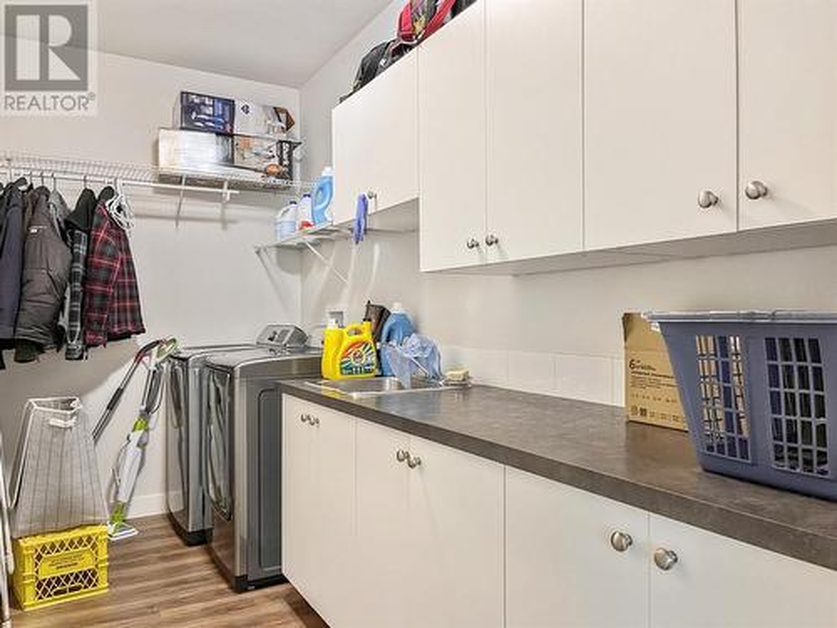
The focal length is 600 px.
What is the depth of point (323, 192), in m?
2.768
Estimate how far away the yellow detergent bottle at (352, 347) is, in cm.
246.3
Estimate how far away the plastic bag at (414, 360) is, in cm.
235.9
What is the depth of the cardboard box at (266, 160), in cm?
343.0
